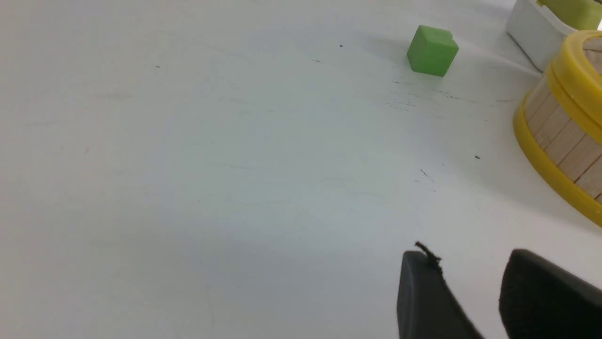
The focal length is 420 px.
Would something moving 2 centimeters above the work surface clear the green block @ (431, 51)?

no

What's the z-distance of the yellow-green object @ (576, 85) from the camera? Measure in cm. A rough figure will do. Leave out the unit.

32

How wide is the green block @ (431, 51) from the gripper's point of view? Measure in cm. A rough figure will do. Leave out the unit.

4

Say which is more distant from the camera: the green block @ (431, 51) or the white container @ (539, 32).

white container

